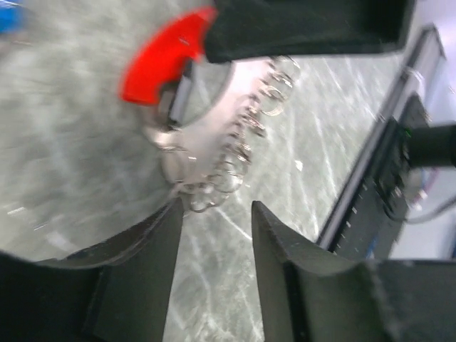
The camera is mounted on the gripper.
viewer distance to the red clip: 17.2cm
the blue key fingertip range: 13.3cm
required lateral move for the red clip: left
